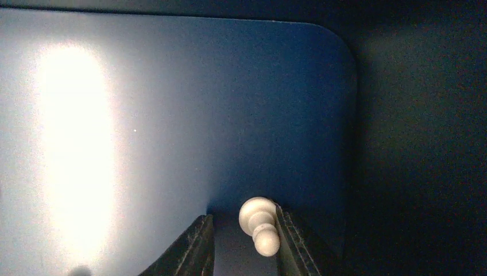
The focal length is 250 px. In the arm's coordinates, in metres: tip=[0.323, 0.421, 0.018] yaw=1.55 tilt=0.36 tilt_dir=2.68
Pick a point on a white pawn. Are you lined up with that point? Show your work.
White pawn: at (258, 215)
Going straight down, the gripper lands at: (249, 227)
Gap right in the image ≈ 0.003 m
Gap up in the image ≈ 0.008 m
Image right, in the arm's axes = (cos(yaw), sin(yaw)) = (cos(1.55), sin(1.55)) = (0.021, 1.000)
Image up, in the arm's axes = (-sin(yaw), cos(yaw)) = (-1.000, 0.021)
Move = gap right × image right + gap up × image up = 0.003 × (0.021, 1.000) + 0.008 × (-1.000, 0.021) = (-0.008, 0.003) m
New position = tip + move = (0.323, 0.421) + (-0.008, 0.003) = (0.315, 0.424) m
Length of the move = √((-0.008)² + 0.003²) = 0.009 m
Lined up (within 0.02 m)? 0.009 < 0.02, so yes
